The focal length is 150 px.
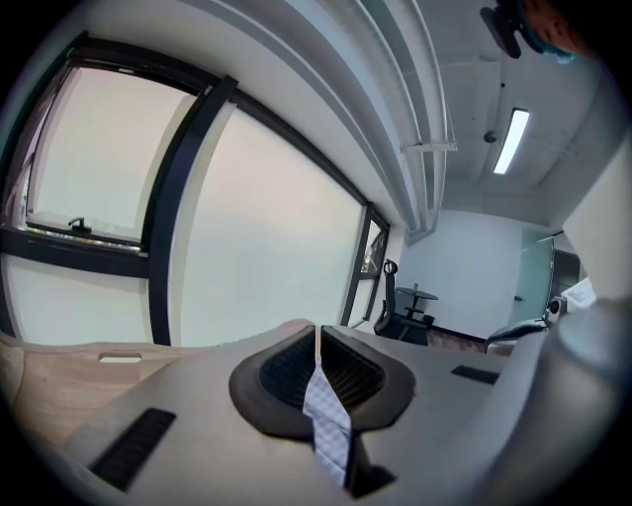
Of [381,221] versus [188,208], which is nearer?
[188,208]

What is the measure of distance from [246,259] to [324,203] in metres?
0.779

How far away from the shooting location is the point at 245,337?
0.846 metres

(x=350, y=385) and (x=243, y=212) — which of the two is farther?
(x=243, y=212)

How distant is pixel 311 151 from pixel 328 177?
1.072 ft

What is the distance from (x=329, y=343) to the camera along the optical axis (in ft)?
0.307

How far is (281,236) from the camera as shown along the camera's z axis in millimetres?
956

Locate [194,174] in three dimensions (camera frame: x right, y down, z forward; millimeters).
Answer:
(-543, -350, 517)

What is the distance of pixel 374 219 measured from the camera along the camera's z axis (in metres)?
1.981

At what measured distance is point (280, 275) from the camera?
997 mm

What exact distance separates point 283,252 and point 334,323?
119.0 cm

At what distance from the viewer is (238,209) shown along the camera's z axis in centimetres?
72.2

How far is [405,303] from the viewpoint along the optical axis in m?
2.598

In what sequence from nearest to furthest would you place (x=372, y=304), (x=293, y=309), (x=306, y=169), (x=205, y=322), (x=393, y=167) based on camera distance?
(x=205, y=322) → (x=306, y=169) → (x=293, y=309) → (x=393, y=167) → (x=372, y=304)

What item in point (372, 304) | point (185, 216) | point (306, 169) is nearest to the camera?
point (185, 216)

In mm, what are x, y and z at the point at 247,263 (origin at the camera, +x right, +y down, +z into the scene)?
(-388, 62, 808)

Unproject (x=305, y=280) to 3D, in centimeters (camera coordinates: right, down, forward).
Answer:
(-8.8, 22.4, 119.1)

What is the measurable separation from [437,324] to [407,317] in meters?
1.597

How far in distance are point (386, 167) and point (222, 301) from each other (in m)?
1.708

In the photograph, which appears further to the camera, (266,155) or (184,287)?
(266,155)

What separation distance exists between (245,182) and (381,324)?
5.513 feet

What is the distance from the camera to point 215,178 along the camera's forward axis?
1.962 ft

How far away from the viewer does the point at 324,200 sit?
4.002 feet
